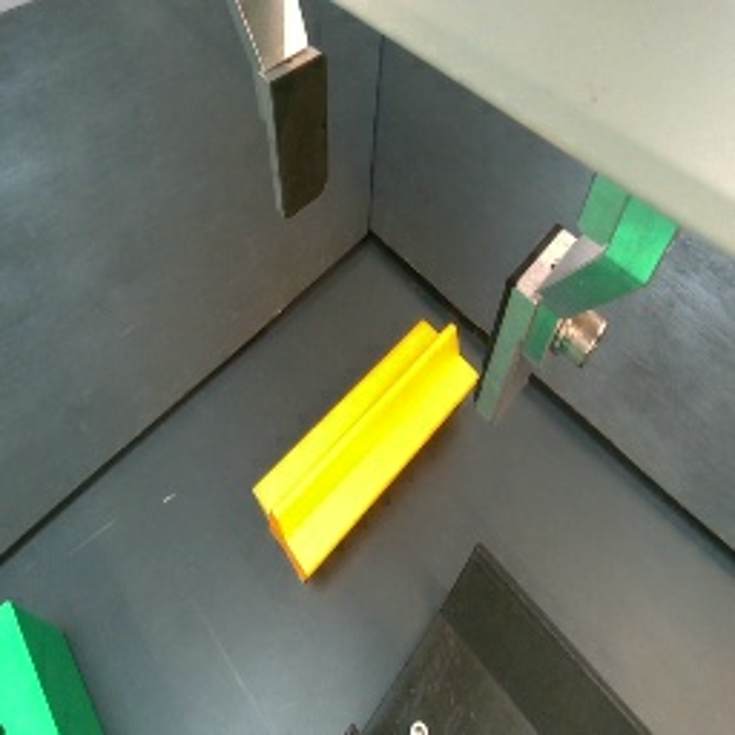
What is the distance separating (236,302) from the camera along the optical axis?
0.348 metres

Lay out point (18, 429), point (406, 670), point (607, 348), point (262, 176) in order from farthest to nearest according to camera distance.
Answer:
point (262, 176) → point (607, 348) → point (18, 429) → point (406, 670)

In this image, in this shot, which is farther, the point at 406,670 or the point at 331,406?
the point at 331,406

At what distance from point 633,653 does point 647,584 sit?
35mm

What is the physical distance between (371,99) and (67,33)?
23.1 centimetres

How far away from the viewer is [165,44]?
313 millimetres

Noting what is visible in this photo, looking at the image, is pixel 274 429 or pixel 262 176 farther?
pixel 262 176

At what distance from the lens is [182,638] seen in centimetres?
26.3

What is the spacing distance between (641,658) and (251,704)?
0.224 meters

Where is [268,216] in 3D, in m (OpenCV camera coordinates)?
(-0.072, -0.092, 0.358)

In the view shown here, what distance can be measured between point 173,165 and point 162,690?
256 millimetres

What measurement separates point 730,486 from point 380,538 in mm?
218

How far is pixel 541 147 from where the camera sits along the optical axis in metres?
0.334

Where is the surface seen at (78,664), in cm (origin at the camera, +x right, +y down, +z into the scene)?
(-16.2, 12.7, 25.7)

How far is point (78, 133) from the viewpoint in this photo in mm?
289

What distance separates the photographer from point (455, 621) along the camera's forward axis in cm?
25.8

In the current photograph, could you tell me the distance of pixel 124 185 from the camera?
0.304 metres

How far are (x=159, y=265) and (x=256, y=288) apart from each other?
0.238 feet

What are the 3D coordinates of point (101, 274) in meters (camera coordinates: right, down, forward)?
(-0.173, -0.049, 0.300)

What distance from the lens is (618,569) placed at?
0.917ft

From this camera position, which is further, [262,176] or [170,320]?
[262,176]

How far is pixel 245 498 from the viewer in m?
0.303

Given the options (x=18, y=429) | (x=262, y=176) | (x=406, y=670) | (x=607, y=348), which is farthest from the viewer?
(x=262, y=176)
